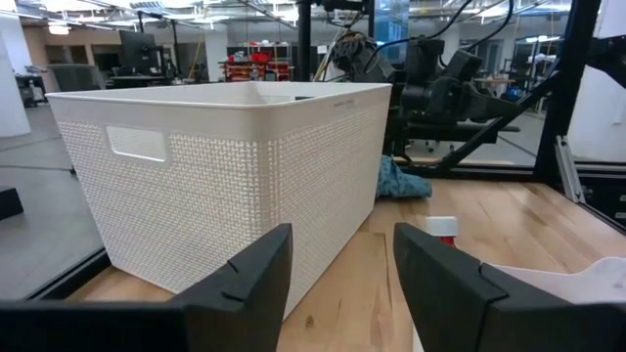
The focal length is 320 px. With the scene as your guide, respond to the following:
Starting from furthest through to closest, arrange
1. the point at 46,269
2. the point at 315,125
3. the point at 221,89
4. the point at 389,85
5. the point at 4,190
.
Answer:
1. the point at 4,190
2. the point at 46,269
3. the point at 221,89
4. the point at 389,85
5. the point at 315,125

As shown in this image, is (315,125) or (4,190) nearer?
(315,125)

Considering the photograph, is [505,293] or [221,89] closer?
[505,293]

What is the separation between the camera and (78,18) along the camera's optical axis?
16.108 feet

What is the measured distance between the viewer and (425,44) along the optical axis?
56.6 cm

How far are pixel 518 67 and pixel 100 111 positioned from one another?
5669 mm

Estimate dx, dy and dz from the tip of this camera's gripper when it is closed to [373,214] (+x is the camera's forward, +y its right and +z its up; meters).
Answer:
(0.446, 0.090, -0.043)

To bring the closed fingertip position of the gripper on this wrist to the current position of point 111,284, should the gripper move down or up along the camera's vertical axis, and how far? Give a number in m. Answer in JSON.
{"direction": "down", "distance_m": 0.108}

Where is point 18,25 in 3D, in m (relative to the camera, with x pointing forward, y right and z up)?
(4.801, -4.538, 2.340)

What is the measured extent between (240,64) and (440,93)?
4827 millimetres

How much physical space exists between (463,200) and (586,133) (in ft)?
12.96

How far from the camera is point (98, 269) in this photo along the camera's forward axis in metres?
0.40

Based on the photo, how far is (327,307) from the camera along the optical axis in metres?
0.34

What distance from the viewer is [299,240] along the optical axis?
1.032 feet

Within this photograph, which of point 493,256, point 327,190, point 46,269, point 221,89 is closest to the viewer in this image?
point 327,190

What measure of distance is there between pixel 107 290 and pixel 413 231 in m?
0.40

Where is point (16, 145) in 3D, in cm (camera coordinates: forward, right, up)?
(446.2, -426.2, 48.5)

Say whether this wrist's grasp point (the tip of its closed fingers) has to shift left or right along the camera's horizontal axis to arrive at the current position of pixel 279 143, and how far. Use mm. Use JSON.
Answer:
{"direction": "left", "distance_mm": 38}

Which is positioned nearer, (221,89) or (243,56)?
(221,89)

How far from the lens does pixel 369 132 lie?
440mm

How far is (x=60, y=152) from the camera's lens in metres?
4.18

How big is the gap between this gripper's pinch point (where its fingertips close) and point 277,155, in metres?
0.15

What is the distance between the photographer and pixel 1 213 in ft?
7.77

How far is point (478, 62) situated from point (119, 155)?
54.7 centimetres

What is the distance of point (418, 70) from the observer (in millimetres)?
586

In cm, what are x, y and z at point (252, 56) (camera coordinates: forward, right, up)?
(481.5, -95.8, 187.6)

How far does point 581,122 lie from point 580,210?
3879 millimetres
